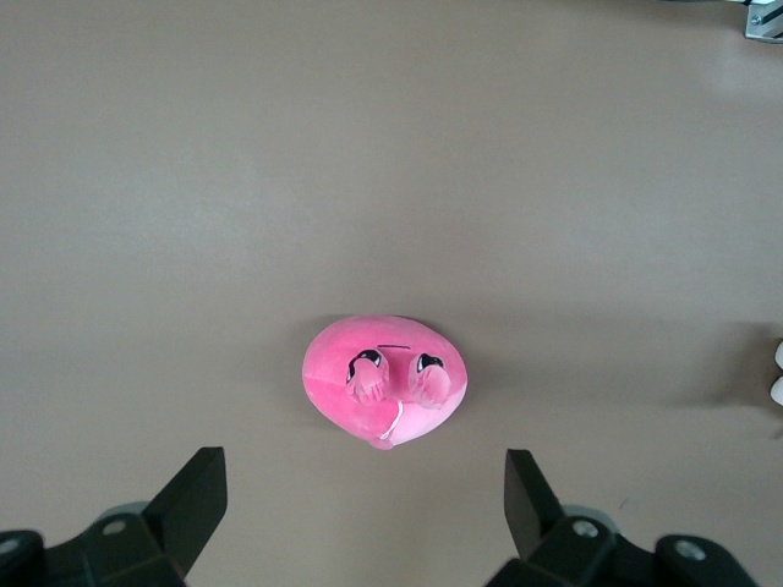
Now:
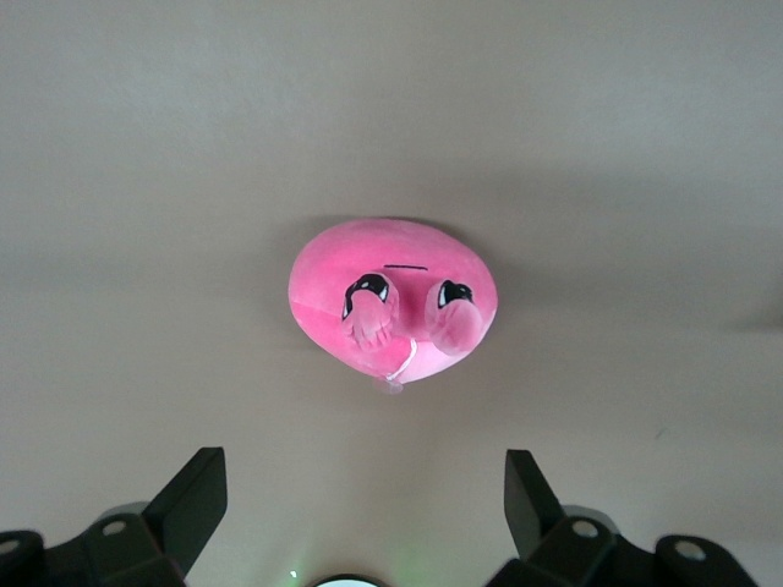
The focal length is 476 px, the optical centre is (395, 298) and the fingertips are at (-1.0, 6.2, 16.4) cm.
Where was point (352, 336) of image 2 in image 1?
[354, 394]
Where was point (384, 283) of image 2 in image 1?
[378, 355]
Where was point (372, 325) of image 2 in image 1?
[369, 382]
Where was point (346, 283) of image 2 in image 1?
[349, 358]
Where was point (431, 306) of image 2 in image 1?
[412, 372]
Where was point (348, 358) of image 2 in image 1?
[348, 423]
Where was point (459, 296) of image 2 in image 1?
[432, 363]
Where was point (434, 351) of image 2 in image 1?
[417, 410]
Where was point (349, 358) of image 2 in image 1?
[349, 423]
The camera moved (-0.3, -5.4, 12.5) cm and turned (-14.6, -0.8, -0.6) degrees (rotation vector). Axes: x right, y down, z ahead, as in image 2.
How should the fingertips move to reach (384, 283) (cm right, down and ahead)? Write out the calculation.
Same point in image 1: (378, 355)
Lens distortion: small
With the camera's turn undone = (378, 355) rotated by (14.6, 0.8, 0.6) degrees = (385, 233)
Parallax in y = 233 - 283 = -50 px
Pixels from centre = 233 - 298 = -65 px
Depth = (focal length × move down - pixels from centre × move ahead) / parallax = (476 × (-5.4) - (-65) × 12.5) / (-50) = (-2570.4 - (-812.5)) / (-50) = -1757.9 / (-50) = 35.2 cm
Right of the camera = (x - centre x) × depth / focal length = (384 - 395) × 35.2 / 476 = -0.8 cm
Down from the camera = (y - centre y) × depth / focal length = (283 - 298) × 35.2 / 476 = -1.1 cm
From the fingertips = (right, down, depth) - fingertips = (-0.8, -1.1, 35.2) - (-1.0, 6.2, 16.4) = (0.2, -7.3, 18.8) cm
Would closing now pinch that exact spot? no
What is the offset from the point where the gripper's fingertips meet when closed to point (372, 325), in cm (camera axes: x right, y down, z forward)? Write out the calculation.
Same point in image 1: (369, 382)
Lens distortion: small
With the camera's turn undone = (369, 382) rotated by (14.6, 0.8, 0.6) degrees = (376, 260)
Parallax in y = 260 - 325 = -65 px
Pixels from centre = 260 - 298 = -38 px
Depth = (focal length × move down - pixels from centre × move ahead) / parallax = (476 × (-5.4) - (-38) × 12.5) / (-65) = (-2570.4 - (-475)) / (-65) = -2095.4 / (-65) = 32.2 cm
Right of the camera = (x - centre x) × depth / focal length = (372 - 395) × 32.2 / 476 = -1.6 cm
Down from the camera = (y - centre y) × depth / focal length = (325 - 298) × 32.2 / 476 = 1.8 cm
From the fingertips = (right, down, depth) - fingertips = (-1.6, 1.8, 32.2) - (-1.0, 6.2, 16.4) = (-0.6, -4.4, 15.8) cm
Would closing now pinch that exact spot? no
